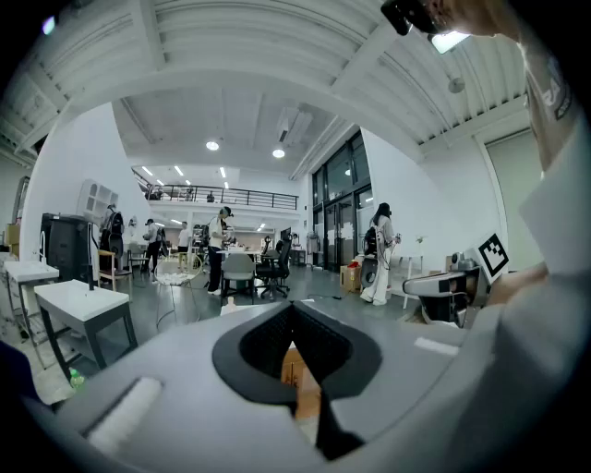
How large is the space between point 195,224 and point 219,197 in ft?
5.59

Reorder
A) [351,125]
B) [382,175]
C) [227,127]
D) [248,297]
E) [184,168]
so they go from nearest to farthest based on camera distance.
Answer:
1. [248,297]
2. [382,175]
3. [351,125]
4. [227,127]
5. [184,168]

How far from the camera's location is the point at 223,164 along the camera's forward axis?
19.115 feet

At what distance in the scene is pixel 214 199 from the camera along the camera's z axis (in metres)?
5.85

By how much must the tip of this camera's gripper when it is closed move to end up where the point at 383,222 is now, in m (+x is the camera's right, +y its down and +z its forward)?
(1.353, -0.246, 1.782)

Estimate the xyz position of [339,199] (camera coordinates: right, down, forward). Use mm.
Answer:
(1595, -1253, 4652)

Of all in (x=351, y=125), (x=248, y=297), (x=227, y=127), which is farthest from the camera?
(x=227, y=127)

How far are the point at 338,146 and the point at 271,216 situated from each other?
12.825 ft

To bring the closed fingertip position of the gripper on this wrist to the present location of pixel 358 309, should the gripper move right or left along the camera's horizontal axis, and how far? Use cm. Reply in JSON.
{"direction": "right", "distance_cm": 92.2}

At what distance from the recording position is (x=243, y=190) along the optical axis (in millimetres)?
6121

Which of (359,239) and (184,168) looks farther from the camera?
(184,168)

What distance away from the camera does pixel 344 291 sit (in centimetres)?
258.6

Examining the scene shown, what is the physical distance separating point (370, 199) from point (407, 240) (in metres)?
1.83

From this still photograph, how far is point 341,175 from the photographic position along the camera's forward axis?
471.0 centimetres

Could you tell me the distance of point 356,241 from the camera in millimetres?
3922

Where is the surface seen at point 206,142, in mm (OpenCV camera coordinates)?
(-3793, -4018, 4829)

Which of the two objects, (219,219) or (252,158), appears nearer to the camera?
(219,219)

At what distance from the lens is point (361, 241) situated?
3.80 meters

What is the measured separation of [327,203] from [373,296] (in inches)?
156.10

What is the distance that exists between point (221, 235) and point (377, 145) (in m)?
3.93

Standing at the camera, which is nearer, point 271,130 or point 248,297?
point 248,297

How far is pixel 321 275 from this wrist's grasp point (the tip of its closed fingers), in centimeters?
424.7

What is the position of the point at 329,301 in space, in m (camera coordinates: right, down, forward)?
(0.580, 1.092, 2.112)

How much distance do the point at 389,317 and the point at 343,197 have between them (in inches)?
151.00

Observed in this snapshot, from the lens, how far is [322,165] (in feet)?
18.59

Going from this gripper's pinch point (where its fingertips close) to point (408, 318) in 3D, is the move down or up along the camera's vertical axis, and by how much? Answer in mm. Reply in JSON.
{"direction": "down", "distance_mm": 1016}

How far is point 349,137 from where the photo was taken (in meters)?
4.03
